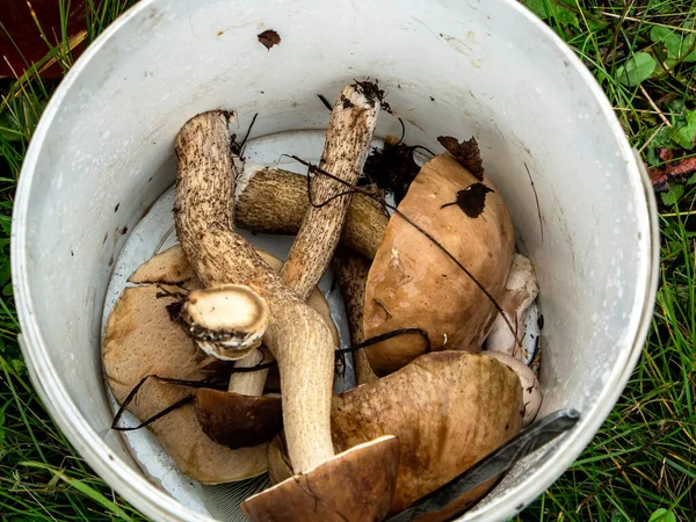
Would the brown mushroom cap @ (174,359) make it through a 2 inches-wide passage?
A) Yes
B) No
Answer:
B
The mushroom @ (285,303) — depth?
A) 16.3 inches
B) 10.3 inches
Answer:
A
Taking depth into account, what's the distance between the brown mushroom cap @ (174,359) and the mushroom @ (285,303)?
A) 9.0 inches
B) 4.5 inches
C) 2.3 inches
Answer:
C
Range to the large brown cap @ (433,418)?
A) 27.8 inches
B) 15.5 inches
Answer:
B
